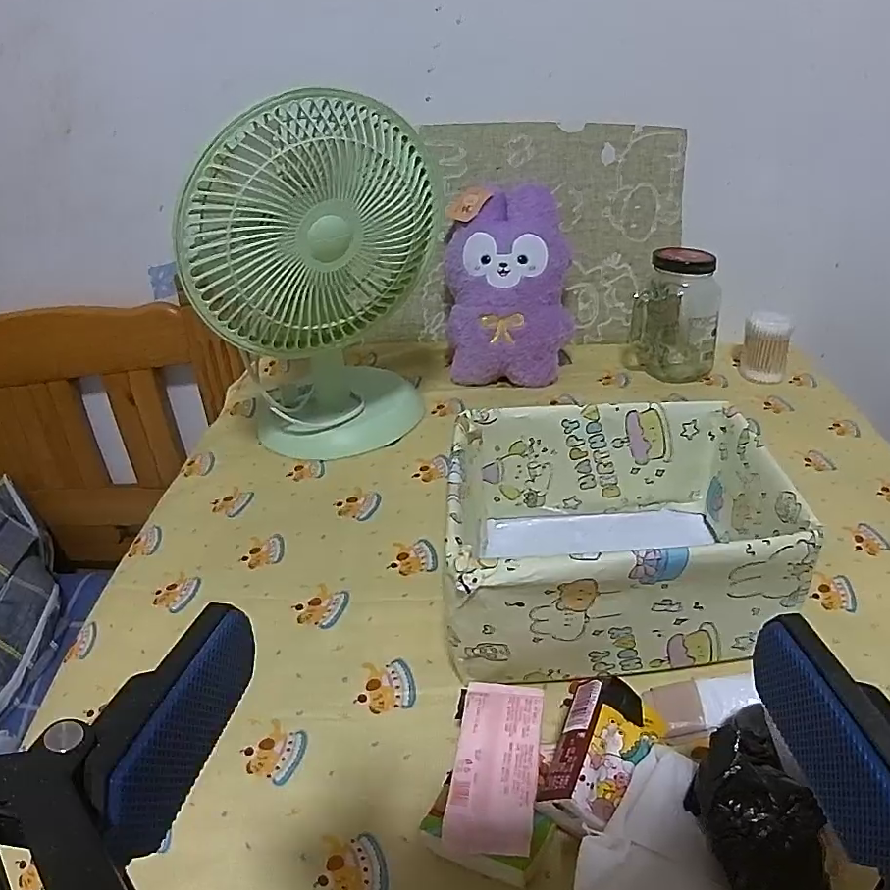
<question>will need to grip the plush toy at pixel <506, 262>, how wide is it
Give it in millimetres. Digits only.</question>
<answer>123</answer>
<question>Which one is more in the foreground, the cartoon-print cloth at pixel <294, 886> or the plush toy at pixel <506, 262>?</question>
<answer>cartoon-print cloth</answer>
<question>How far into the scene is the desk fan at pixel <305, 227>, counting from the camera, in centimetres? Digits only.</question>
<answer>39.9</answer>
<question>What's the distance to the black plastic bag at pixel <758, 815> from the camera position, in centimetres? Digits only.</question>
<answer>19.5</answer>
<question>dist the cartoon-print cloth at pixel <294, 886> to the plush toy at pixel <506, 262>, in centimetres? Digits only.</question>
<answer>57.9</answer>
